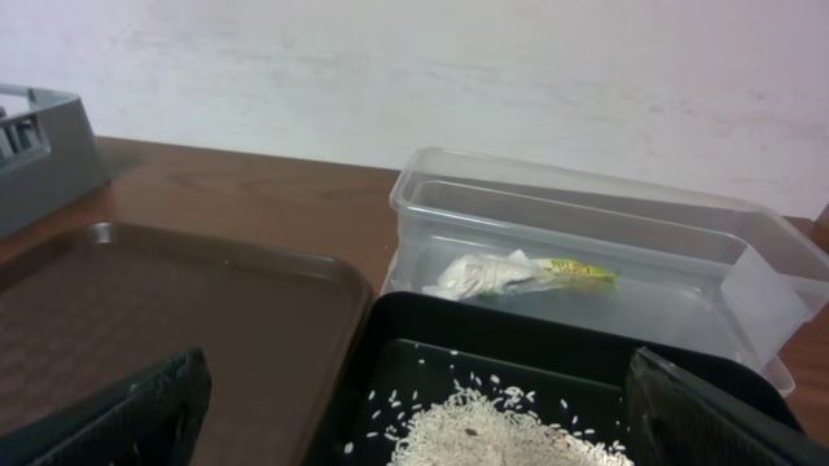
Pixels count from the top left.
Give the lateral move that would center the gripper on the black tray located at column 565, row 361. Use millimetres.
right 112
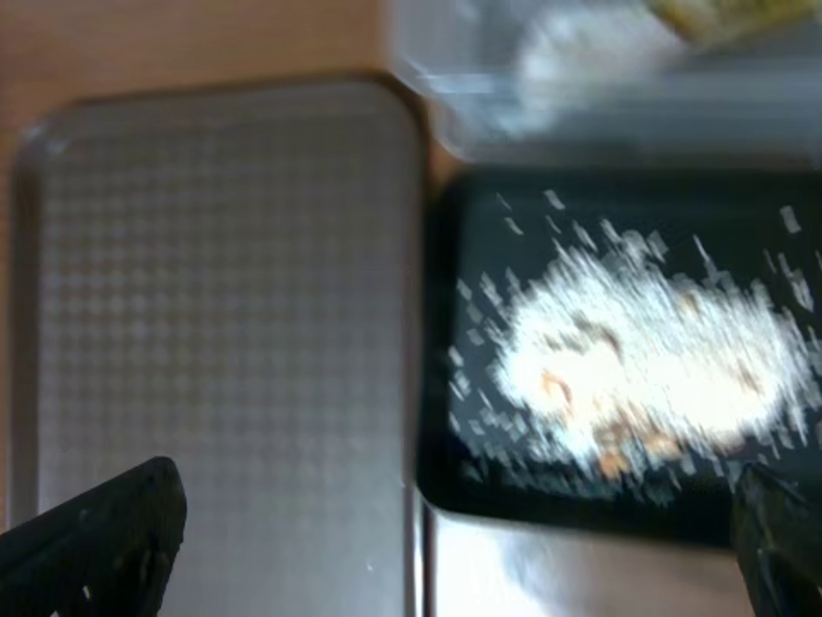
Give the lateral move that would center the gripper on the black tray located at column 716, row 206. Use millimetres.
right 142
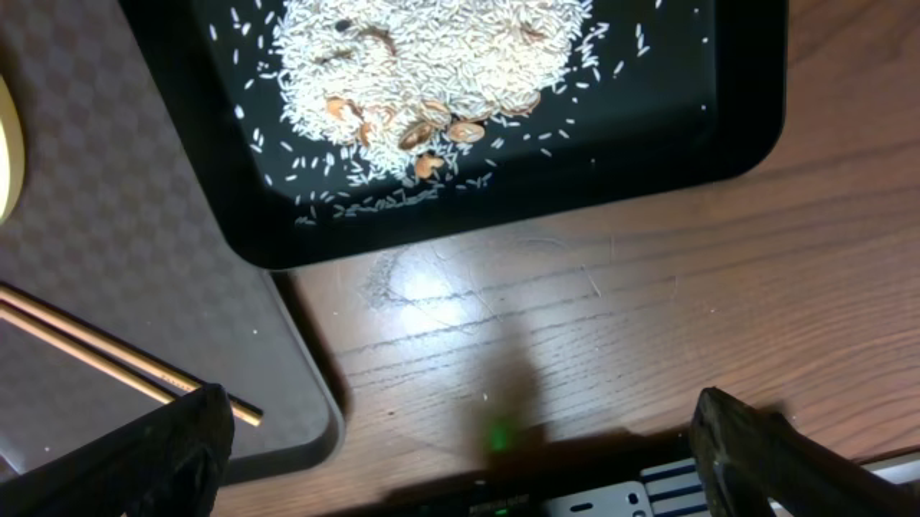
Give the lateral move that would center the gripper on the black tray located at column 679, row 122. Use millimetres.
right 116
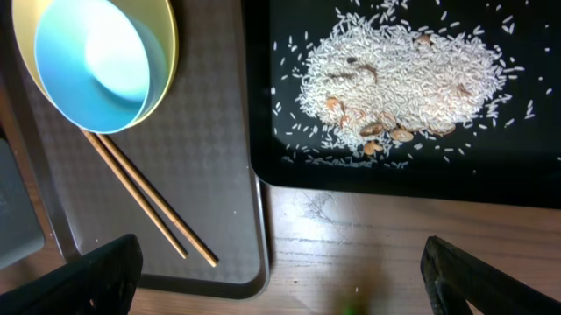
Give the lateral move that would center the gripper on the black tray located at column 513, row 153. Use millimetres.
right 197
